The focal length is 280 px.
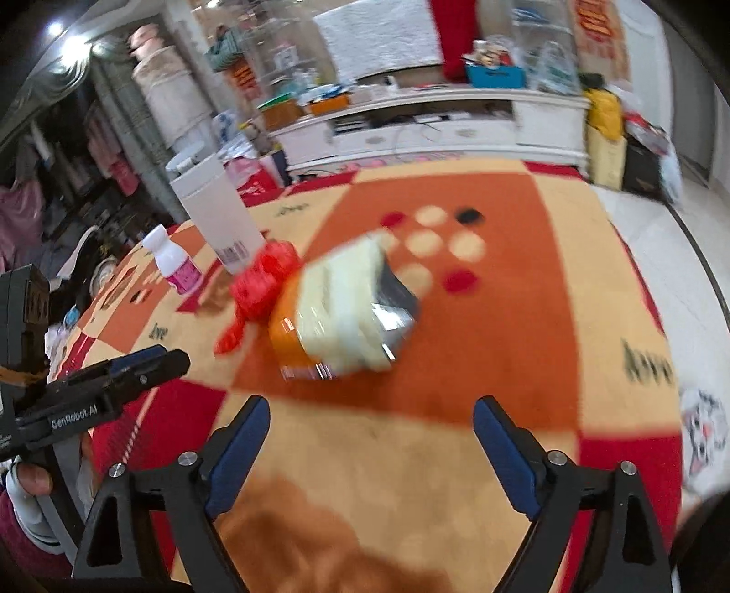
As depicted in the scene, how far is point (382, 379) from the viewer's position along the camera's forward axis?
18.3 cm

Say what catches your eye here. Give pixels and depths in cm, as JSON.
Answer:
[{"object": "pink label", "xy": [183, 280], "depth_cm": 33.0}, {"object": "tall white cylinder", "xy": [215, 210], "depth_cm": 26.1}, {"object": "red plastic wrapper", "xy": [260, 283], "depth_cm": 22.6}, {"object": "white cabinet", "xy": [434, 123], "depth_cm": 121.9}]

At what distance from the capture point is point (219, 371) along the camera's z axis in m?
0.233

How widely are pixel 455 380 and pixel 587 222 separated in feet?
0.773

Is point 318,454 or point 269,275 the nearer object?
point 318,454

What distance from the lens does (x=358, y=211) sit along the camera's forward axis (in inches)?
12.98

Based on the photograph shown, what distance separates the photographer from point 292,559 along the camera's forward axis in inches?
4.83

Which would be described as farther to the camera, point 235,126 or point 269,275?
point 235,126

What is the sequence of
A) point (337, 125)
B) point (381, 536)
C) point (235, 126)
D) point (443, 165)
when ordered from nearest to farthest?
point (381, 536) < point (443, 165) < point (337, 125) < point (235, 126)

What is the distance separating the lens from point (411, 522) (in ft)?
0.407

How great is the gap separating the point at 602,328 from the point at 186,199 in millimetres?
404

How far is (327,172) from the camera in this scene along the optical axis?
1673mm

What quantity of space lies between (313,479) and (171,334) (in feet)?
0.908

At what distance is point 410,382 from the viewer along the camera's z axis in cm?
17.6

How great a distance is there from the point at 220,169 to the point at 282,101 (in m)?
1.683

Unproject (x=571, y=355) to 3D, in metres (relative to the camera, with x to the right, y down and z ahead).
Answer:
(0.136, 0.020, 0.151)

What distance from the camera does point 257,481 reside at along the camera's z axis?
0.526 ft

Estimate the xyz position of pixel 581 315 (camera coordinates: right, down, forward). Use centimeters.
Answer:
(15.8, -0.7, 16.4)
